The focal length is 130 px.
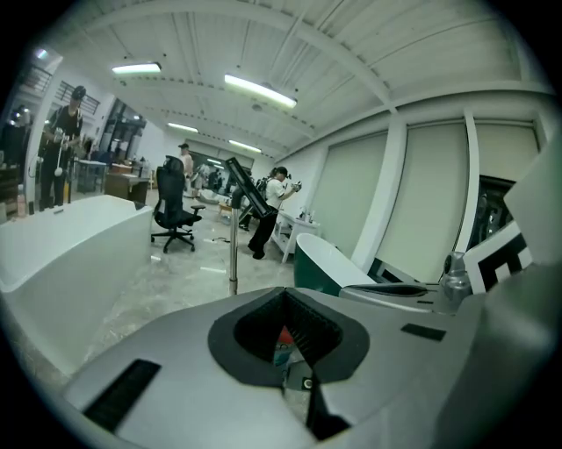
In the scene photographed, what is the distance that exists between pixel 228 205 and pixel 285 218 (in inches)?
69.52

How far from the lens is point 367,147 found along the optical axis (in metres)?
1.871

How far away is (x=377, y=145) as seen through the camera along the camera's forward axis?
1.694 meters

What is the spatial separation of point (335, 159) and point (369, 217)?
1.710 m

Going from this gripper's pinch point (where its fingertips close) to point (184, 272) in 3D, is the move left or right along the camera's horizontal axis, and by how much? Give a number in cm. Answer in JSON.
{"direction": "left", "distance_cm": 105.8}

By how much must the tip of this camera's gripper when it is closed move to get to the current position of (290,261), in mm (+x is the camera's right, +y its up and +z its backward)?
(123, -672, -2251)

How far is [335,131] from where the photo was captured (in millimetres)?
2492

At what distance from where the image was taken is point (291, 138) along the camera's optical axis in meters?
3.754

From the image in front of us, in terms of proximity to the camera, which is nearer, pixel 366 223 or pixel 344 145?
pixel 366 223

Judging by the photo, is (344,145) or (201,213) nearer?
(344,145)

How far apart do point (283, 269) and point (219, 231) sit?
160.2 cm

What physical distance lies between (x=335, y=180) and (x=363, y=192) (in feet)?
2.588

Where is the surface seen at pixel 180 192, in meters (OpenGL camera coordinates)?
(-1.186, 0.344, -1.297)

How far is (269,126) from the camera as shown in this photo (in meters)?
3.355

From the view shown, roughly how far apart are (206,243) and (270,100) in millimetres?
3004

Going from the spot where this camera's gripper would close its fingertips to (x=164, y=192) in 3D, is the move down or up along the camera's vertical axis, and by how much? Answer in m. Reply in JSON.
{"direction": "up", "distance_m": 0.399}

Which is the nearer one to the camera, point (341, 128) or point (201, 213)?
point (341, 128)

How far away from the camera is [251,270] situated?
67.12 inches

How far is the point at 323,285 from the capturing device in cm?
106.9

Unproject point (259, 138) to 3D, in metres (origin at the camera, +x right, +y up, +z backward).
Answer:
(-0.837, 3.002, -4.236)

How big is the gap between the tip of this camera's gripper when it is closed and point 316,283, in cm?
118.1

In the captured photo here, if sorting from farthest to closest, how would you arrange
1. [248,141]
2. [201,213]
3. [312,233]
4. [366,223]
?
[248,141] > [201,213] > [312,233] > [366,223]

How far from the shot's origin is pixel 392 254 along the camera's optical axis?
126.6 cm

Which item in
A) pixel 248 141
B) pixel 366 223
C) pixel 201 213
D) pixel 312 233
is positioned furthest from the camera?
pixel 248 141

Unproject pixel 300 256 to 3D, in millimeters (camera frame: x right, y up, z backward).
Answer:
(182, -355, -1332)

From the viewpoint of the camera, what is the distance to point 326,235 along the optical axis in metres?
2.367

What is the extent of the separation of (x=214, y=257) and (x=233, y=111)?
3657mm
